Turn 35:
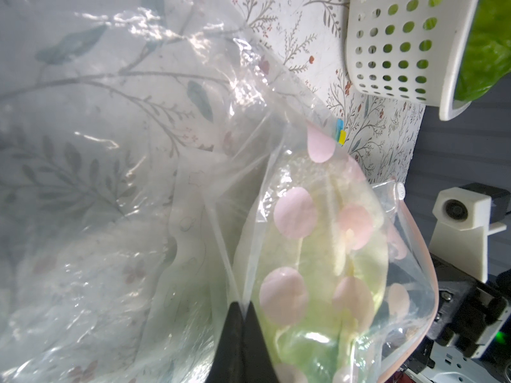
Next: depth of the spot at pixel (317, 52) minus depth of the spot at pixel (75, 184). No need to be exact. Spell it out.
Ninety-nine millimetres.
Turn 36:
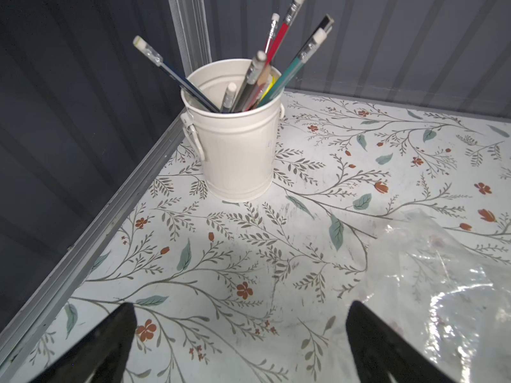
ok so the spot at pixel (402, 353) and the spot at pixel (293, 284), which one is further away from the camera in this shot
The spot at pixel (293, 284).
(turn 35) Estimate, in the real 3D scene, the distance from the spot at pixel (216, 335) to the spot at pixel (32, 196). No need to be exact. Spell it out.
One hundred sixty-two millimetres.
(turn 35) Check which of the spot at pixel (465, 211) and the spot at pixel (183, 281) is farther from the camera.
The spot at pixel (465, 211).
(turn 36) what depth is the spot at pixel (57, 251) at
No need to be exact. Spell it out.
Two hundred fifty-one millimetres.
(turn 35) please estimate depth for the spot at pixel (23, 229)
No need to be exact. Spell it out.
Seventy-four millimetres.
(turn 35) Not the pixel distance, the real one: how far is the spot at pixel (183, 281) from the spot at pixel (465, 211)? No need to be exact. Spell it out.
Two hundred fifty-four millimetres.
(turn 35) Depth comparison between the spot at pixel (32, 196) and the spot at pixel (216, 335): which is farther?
The spot at pixel (216, 335).
